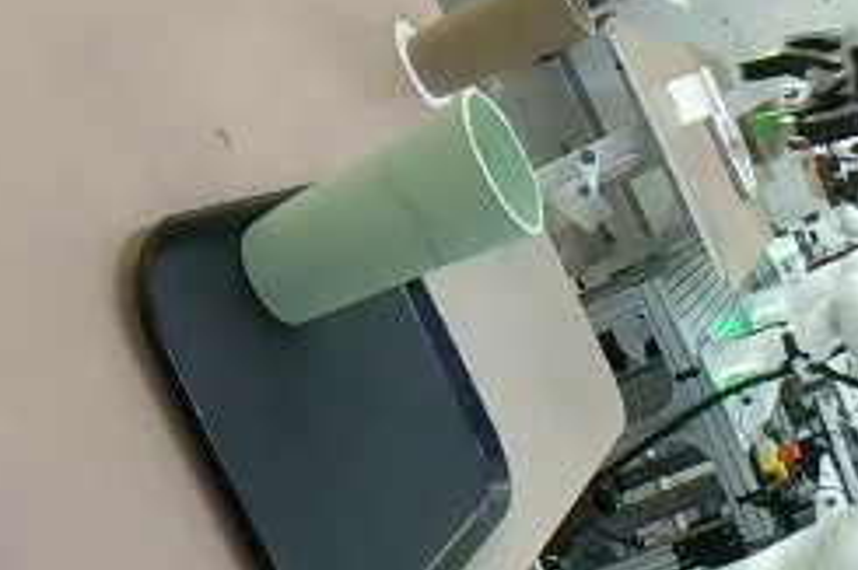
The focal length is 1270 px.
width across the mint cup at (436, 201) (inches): 3
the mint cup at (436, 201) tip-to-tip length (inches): 7
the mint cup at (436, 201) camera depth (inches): 26
